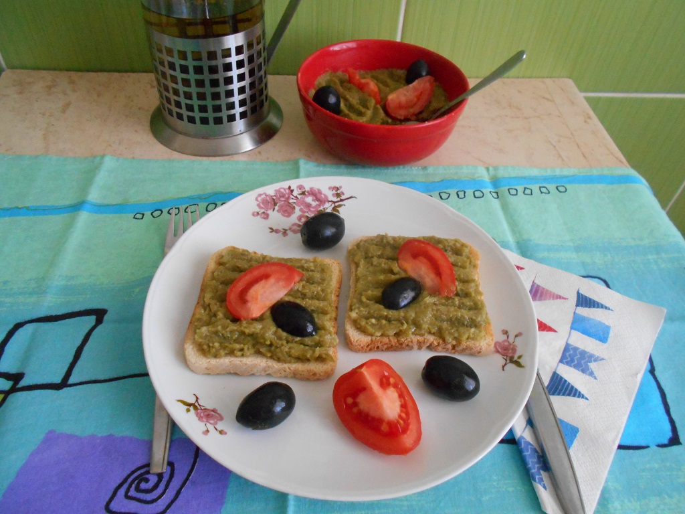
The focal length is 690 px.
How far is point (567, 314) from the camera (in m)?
0.486
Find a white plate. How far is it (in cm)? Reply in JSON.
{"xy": [315, 418], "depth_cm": 40.8}
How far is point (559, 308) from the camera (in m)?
0.491
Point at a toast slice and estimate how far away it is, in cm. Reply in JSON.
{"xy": [261, 333], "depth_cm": 42.9}
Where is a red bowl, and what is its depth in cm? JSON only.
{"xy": [378, 135], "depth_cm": 56.3}
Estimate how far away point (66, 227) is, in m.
0.541
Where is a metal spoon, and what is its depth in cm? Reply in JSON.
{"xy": [485, 81], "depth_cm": 55.3}
